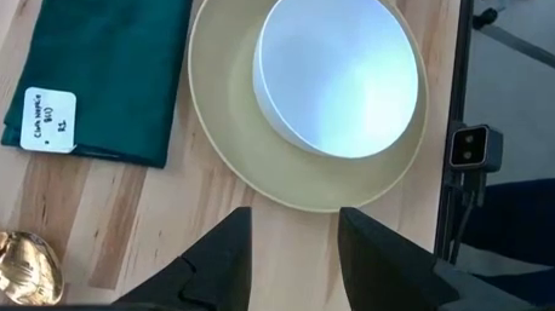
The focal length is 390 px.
Advance the TCP 30 cm along its approach direction: would it remain short of the gold spoon seen at (21, 265)? True or false?
False
Advance the TCP 8 cm along its approach direction: would it remain short of the small white tag seen at (45, 120)? True or false?
True
which direction should the robot hand go, and how much, to face the gold spoon seen at (21, 265) straight on
Give it in centimeters. No need to be exact.
19 cm to the left and 11 cm down, then it's aligned.
Which way is the small white tag seen at (45, 120) from the gripper, left or right?
Left!
